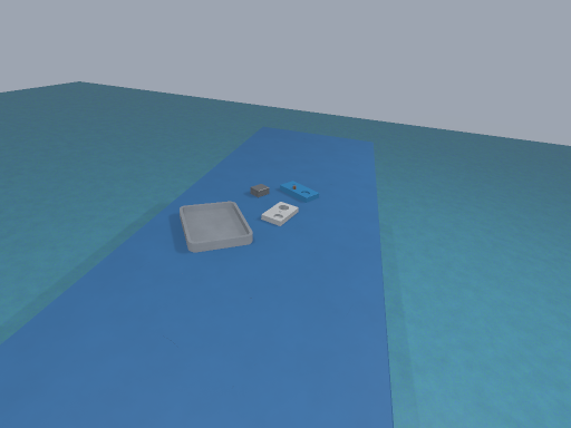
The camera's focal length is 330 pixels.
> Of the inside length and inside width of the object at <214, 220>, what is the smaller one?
4.7 inches
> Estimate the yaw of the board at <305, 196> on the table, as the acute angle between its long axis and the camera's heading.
47°
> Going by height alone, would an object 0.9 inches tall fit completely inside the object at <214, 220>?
No
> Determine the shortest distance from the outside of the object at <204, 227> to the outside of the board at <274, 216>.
1.9 inches
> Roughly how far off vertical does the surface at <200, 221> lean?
90°
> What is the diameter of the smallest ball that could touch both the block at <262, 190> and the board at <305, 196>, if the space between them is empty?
1.8 inches
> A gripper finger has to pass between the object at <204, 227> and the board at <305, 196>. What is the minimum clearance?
7.0 inches
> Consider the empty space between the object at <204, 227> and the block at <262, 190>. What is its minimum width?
3.7 inches
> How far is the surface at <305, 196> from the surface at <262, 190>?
4.6 inches
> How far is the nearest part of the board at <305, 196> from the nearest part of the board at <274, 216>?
2.4 inches
